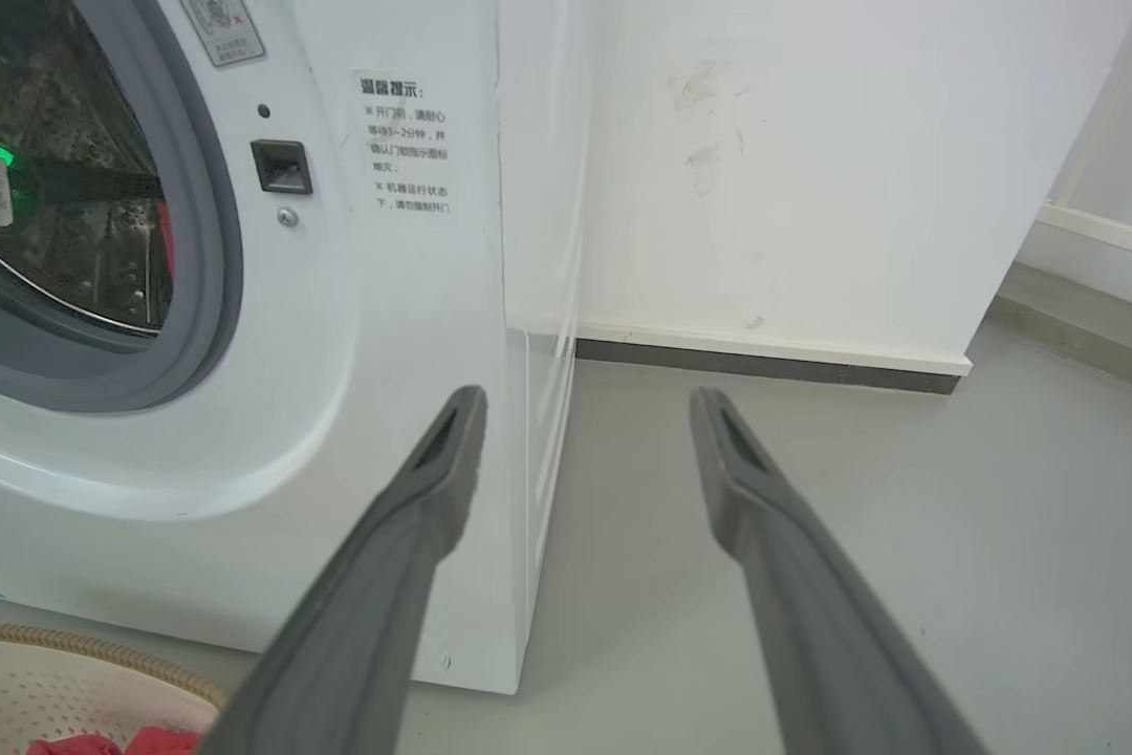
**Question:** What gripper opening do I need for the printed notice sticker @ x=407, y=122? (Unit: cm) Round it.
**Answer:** 3 cm

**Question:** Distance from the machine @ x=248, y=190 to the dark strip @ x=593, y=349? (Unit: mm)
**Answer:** 732 mm

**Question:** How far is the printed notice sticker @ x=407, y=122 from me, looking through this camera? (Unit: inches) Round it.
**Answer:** 7 in

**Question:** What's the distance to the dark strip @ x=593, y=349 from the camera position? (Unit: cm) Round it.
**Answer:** 94 cm

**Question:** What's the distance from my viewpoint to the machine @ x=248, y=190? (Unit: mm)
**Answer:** 229 mm

